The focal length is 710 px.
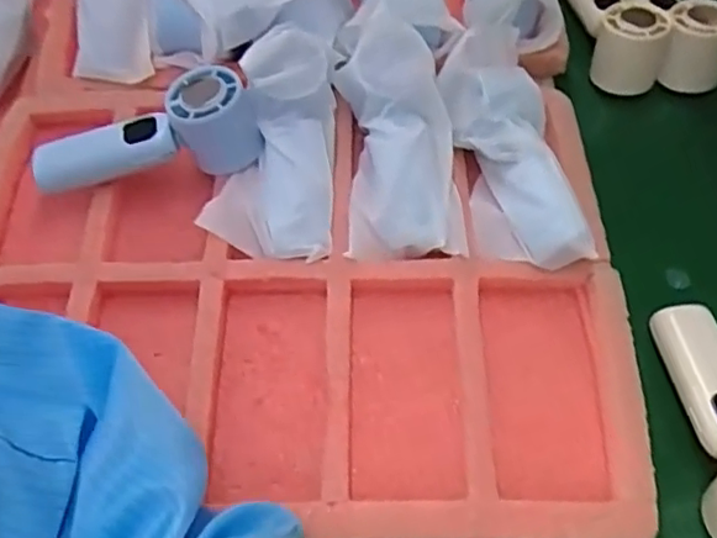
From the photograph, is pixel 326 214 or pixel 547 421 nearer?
pixel 547 421

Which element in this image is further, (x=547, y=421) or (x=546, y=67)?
(x=546, y=67)

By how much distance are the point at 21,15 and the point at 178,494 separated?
605 millimetres

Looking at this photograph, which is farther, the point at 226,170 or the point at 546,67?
the point at 546,67

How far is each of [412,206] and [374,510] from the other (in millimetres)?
193

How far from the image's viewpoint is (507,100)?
49.7 cm

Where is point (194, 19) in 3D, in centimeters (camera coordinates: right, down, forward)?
(-12.5, -19.0, 54.2)

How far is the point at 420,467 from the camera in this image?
406 mm

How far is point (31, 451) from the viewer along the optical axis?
0.913 ft

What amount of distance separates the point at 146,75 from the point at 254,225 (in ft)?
0.554

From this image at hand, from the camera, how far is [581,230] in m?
0.447

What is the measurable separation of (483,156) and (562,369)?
157mm

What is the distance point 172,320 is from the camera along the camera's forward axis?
18.34 inches

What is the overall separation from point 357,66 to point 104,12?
210 mm

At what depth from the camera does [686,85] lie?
1.961ft

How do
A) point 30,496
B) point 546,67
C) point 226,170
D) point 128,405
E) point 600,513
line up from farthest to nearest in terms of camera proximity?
point 546,67, point 226,170, point 600,513, point 128,405, point 30,496

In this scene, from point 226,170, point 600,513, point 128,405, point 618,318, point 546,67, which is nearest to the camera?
point 128,405

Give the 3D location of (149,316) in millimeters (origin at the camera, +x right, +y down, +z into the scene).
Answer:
(-137, 31, 467)

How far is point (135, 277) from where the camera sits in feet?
1.511

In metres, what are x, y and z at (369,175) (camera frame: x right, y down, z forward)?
(0.008, -0.064, 0.488)

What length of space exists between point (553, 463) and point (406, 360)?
0.106m

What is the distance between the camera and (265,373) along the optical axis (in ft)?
1.455

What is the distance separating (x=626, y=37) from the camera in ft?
1.921
